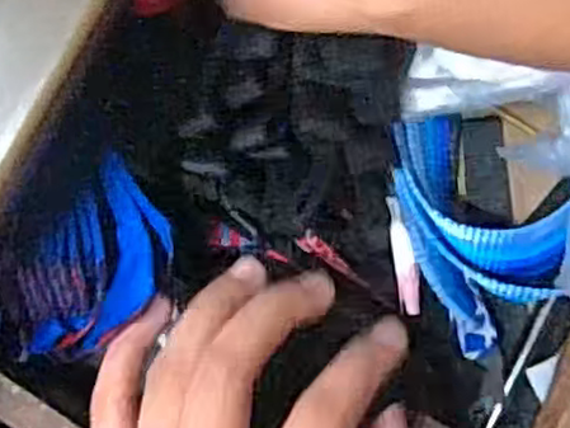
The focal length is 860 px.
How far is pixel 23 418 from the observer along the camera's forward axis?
29.7 centimetres

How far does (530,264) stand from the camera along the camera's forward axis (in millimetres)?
319

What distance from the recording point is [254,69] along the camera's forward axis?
0.283m

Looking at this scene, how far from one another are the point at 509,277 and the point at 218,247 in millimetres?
106

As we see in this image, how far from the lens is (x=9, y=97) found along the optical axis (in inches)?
9.65

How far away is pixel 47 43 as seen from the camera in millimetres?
242

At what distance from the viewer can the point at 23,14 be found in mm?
243

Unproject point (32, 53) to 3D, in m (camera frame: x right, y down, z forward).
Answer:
(-0.074, -0.047, 0.243)

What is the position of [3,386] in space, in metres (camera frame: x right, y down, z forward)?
(-0.097, 0.059, 0.297)

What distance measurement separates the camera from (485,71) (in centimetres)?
28.0

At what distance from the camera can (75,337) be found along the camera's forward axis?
0.300 m

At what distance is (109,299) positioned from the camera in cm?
29.7

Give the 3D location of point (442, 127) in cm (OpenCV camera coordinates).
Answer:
(6.0, -3.4, 33.7)
